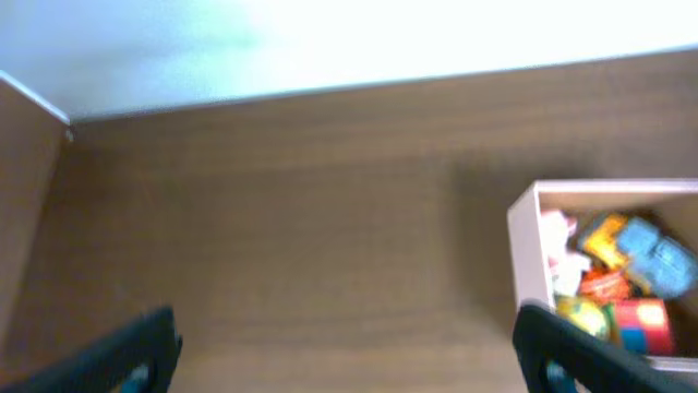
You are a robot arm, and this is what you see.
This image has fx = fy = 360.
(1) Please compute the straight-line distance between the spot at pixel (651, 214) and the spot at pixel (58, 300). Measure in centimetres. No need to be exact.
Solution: 87 centimeters
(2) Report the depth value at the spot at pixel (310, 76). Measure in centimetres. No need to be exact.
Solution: 60 centimeters
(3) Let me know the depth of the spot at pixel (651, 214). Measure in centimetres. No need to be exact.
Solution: 46 centimeters
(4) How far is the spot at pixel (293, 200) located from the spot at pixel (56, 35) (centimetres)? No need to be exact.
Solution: 41 centimeters
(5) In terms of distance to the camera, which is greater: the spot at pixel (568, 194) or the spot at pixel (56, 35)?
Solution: the spot at pixel (56, 35)
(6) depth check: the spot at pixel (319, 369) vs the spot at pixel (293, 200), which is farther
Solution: the spot at pixel (293, 200)
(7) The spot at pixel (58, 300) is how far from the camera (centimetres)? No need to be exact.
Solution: 54 centimeters
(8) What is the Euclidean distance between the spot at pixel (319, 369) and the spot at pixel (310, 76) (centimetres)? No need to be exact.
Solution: 45 centimeters
